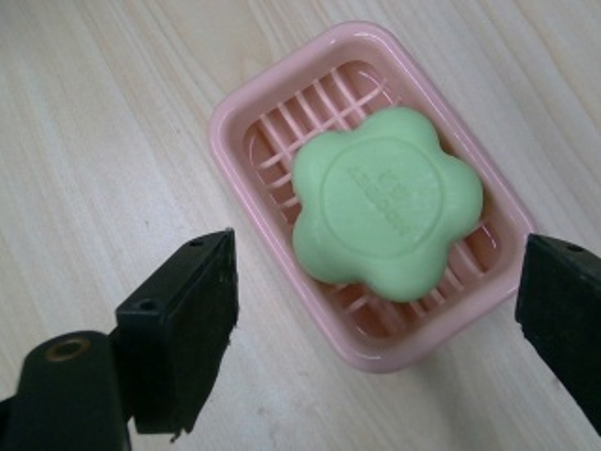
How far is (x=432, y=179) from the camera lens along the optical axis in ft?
0.41

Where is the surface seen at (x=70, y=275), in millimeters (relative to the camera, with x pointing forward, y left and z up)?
(198, 106, -23)

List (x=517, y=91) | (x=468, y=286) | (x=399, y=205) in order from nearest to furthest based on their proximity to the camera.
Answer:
(x=399, y=205) < (x=468, y=286) < (x=517, y=91)

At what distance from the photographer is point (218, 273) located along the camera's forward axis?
8.7cm

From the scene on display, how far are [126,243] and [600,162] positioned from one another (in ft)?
0.70

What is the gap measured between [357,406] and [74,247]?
14.8 cm

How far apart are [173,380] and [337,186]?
0.256 feet

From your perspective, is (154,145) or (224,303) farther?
(154,145)

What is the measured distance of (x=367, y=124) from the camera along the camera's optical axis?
0.435 feet

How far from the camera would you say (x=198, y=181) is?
194mm

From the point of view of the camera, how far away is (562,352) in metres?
0.08

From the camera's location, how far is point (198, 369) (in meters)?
0.08

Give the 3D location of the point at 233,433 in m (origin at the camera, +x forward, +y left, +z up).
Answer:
(0.175, 0.028, -0.088)

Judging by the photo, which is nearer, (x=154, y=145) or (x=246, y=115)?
(x=246, y=115)

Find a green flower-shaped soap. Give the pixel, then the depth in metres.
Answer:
[387, 203], 0.125 metres

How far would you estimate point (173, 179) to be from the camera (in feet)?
0.64

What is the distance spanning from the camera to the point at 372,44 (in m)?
0.16

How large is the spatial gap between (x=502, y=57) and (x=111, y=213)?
194mm
